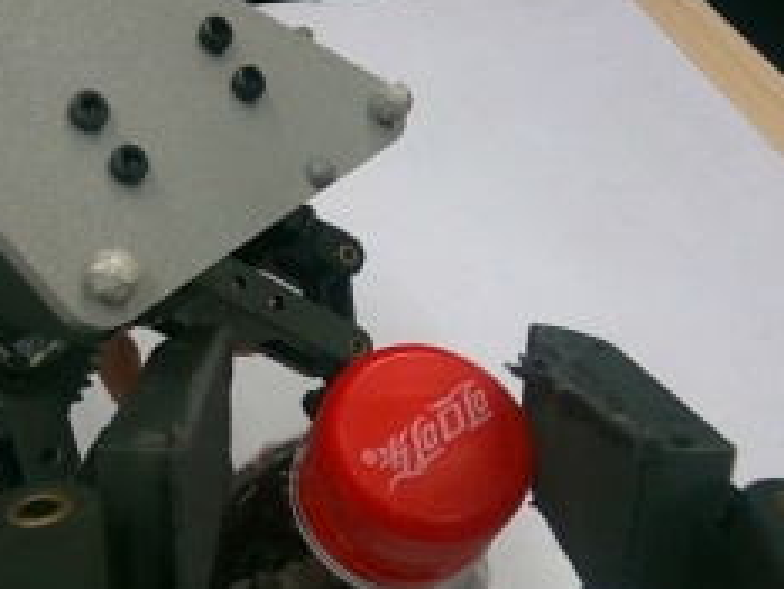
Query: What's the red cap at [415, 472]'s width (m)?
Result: Maybe 0.03 meters.
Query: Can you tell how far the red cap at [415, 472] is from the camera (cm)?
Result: About 10 centimeters from the camera.
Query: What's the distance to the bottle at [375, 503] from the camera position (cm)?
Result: Approximately 10 centimeters.
